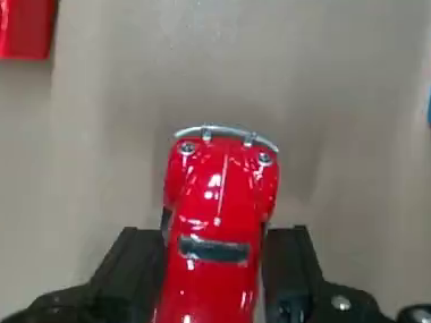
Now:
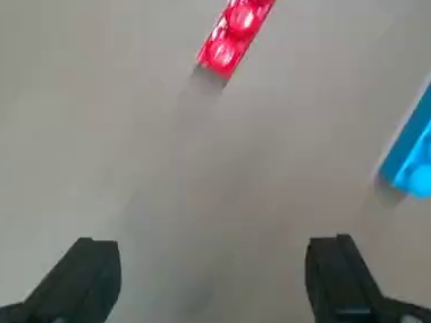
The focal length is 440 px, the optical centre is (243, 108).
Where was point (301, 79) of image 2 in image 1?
[181, 52]
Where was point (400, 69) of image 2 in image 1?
out of view
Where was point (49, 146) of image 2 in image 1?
out of view
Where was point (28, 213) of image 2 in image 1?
out of view
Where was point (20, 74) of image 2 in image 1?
out of view
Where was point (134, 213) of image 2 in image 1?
out of view
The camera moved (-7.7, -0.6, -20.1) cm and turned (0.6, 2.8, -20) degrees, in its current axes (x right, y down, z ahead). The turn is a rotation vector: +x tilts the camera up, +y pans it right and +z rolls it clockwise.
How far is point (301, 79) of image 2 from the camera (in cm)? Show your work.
Same point in image 1: (181, 52)
Lens distortion: small
With the camera's turn undone = (181, 52) rotated by (-0.6, -2.8, 20) degrees = (182, 35)
Shift in x = 182 - 301 = -119 px
Pixels from centre = 182 - 243 = -61 px
Depth = (focal length · move right - pixels from centre · move ahead) / shift = (440 · (-7.7) - (-61) · (-20.1)) / (-119) = (-3388 - 1226.1) / (-119) = -4614.1 / (-119) = 38.8 cm
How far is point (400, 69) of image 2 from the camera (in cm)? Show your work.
Same point in image 1: out of view, so can't triangulate
Estimated depth ≈ 39.2 cm
